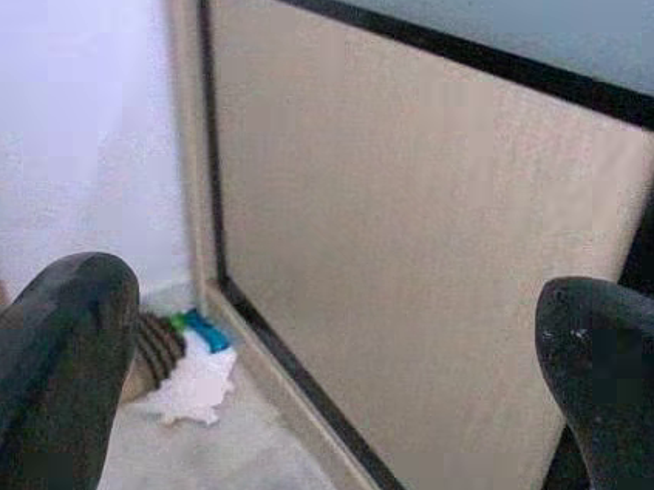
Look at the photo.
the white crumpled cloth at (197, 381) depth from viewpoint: 1173 millimetres
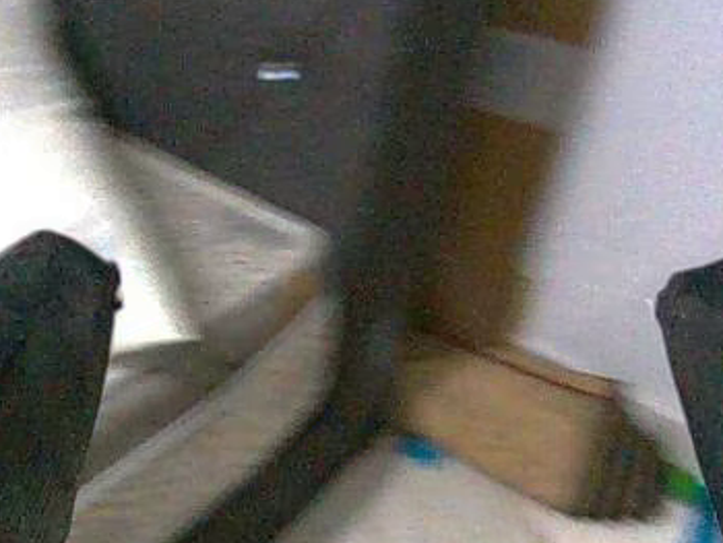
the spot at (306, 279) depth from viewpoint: 853 millimetres
